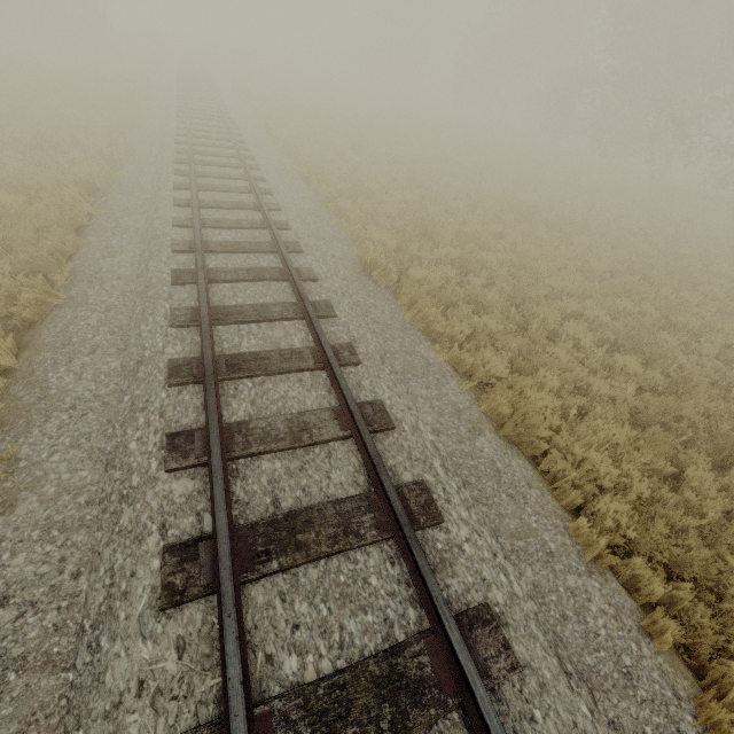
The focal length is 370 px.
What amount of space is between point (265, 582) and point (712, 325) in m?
11.5

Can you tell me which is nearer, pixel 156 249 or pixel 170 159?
pixel 156 249

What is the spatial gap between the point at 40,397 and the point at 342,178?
487 inches

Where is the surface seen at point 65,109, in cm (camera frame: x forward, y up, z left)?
(1434, 1006, 1176)

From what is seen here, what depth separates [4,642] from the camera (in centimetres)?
259

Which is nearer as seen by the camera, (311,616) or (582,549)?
(311,616)

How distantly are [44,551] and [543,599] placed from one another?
4.39m

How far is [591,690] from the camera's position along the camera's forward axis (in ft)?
9.66

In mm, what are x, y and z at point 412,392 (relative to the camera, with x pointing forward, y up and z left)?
(5273, -371, -651)

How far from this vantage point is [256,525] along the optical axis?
3291 millimetres

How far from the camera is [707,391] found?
6742 millimetres

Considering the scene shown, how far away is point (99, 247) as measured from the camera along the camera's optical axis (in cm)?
696

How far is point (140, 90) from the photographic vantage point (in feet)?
64.0

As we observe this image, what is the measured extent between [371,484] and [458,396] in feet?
7.13

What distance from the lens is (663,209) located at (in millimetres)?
19016

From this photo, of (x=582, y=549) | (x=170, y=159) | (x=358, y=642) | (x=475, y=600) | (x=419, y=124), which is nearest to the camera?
(x=358, y=642)

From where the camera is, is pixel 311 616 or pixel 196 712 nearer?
pixel 196 712

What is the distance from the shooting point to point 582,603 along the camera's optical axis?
3438 mm

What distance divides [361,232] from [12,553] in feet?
29.4

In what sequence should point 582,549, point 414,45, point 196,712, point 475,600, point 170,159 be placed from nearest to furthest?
point 196,712, point 475,600, point 582,549, point 170,159, point 414,45

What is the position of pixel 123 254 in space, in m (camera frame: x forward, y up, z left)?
(6.88, 2.12, 4.57)

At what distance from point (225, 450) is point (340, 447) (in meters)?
1.21
